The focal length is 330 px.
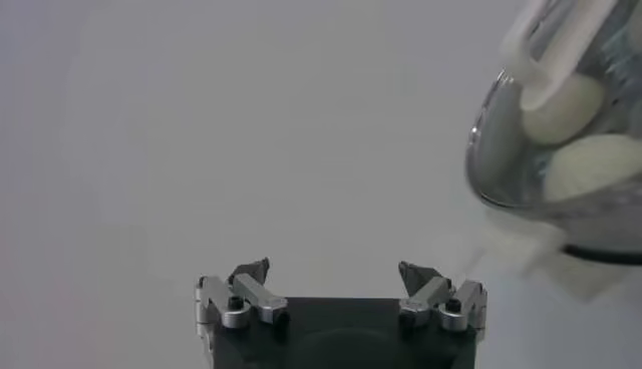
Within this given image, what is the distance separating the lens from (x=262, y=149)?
59.8 centimetres

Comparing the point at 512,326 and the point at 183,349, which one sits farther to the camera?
the point at 183,349

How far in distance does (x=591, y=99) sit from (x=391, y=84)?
30.8 centimetres

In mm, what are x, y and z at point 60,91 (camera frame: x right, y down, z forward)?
(-474, -170, 590)

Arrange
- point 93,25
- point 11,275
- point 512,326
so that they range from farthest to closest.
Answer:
point 11,275, point 93,25, point 512,326

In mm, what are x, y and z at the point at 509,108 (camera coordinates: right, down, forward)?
(213, -88, 375)

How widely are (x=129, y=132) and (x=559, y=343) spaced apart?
72.5cm

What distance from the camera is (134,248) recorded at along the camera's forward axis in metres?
0.628

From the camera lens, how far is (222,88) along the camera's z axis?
23.18 inches

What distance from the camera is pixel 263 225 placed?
2.025 feet

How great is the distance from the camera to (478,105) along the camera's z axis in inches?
22.39

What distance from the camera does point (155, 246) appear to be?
0.629 meters

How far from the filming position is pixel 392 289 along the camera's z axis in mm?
626

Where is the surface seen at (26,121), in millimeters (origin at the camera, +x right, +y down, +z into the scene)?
(-542, -118, 598)

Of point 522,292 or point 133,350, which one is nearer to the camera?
point 522,292

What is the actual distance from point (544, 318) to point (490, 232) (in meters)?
0.229

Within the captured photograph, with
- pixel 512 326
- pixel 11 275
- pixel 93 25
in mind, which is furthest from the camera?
pixel 11 275

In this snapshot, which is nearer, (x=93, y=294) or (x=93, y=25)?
(x=93, y=25)

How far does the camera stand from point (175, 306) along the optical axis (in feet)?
2.115

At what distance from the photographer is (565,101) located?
32.1 cm

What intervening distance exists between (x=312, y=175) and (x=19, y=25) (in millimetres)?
583

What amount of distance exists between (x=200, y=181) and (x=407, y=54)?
0.435 meters

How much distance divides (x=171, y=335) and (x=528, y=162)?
2.245ft
